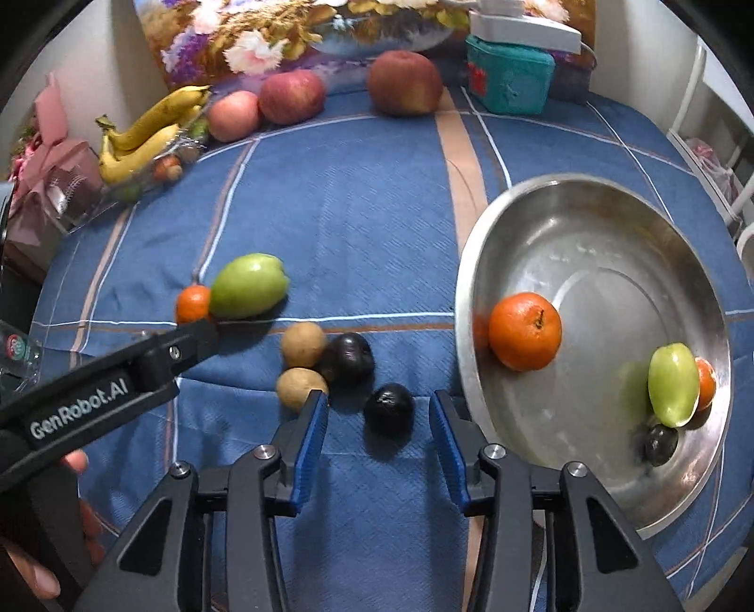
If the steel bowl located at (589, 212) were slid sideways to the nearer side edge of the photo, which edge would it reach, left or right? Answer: right
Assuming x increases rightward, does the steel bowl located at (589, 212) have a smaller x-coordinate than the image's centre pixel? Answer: no
